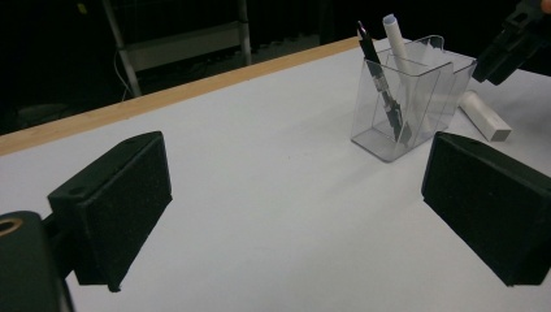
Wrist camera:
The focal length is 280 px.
What depth would a depth sensor at the camera report for the point at (515, 94)? No need to be exact. Estimated at 42 centimetres.
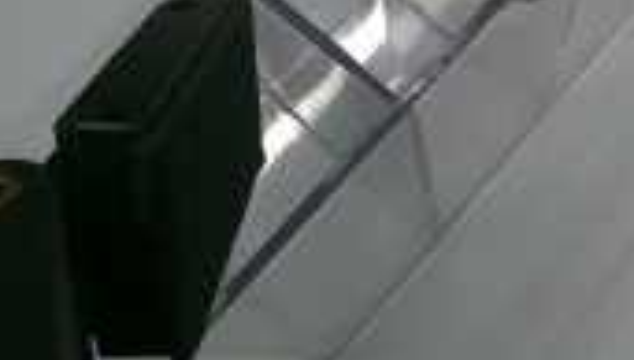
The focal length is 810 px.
What depth would a depth sensor at the camera report for the point at (580, 343)? No need to be exact. Estimated at 19 centimetres.
